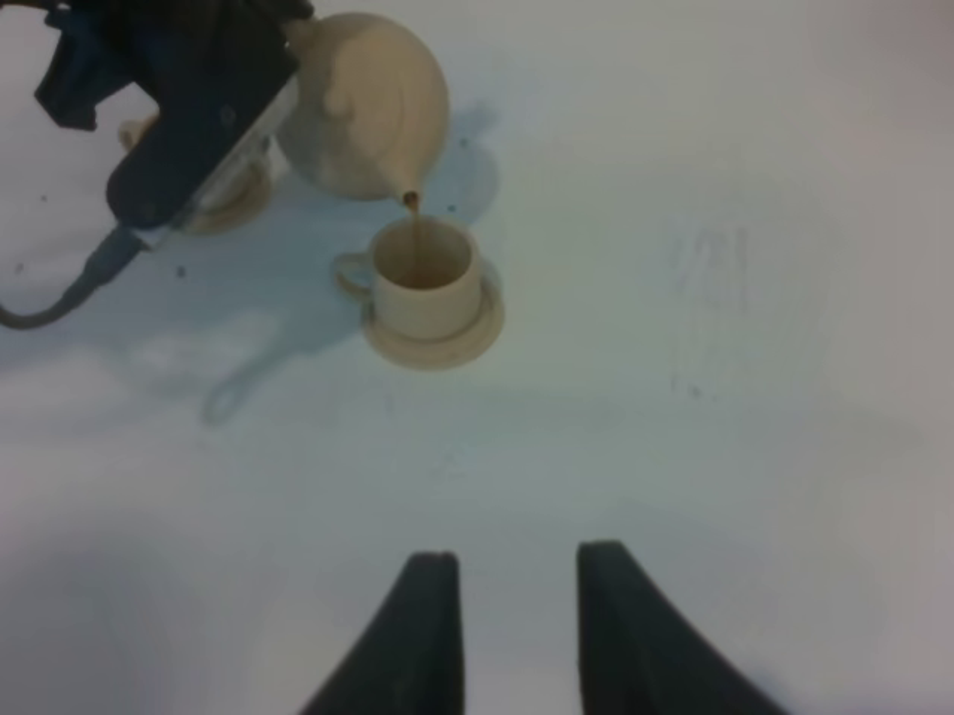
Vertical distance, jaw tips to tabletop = 250mm.
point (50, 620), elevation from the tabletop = 0mm.
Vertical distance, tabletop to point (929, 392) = 0mm.
